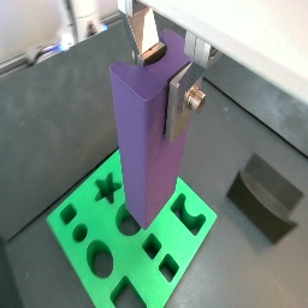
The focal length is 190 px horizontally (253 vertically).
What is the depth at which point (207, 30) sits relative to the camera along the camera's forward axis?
7.4 centimetres

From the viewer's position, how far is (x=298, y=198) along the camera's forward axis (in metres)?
0.406

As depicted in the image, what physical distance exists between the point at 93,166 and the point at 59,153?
9.9 centimetres

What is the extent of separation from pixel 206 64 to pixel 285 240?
422 mm

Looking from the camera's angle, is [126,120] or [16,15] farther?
[16,15]

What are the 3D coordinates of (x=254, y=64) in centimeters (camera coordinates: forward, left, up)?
(6.8, -3.8, 2.5)

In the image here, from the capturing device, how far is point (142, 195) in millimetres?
185

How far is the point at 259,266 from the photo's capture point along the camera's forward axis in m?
0.367

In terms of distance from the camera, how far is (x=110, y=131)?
51.2 centimetres

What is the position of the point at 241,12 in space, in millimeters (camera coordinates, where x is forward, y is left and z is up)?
(64, -31, 37)

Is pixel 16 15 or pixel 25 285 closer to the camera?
pixel 25 285

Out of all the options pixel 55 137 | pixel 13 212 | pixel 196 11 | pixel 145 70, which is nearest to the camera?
pixel 196 11

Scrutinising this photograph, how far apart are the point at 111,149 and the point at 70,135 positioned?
0.409ft

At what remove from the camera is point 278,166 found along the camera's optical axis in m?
0.481

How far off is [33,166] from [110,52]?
42.7 centimetres

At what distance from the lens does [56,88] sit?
610 mm

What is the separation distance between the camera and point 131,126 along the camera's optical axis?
139 mm

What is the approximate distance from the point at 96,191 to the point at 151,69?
0.292m

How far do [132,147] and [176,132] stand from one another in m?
0.036

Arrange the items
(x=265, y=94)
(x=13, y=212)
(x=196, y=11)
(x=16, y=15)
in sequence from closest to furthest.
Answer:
(x=196, y=11)
(x=13, y=212)
(x=265, y=94)
(x=16, y=15)

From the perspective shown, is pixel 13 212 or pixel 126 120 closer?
pixel 126 120

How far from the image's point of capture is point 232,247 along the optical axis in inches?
15.12

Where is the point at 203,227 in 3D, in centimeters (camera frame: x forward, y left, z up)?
(35.0, -10.0, -10.2)
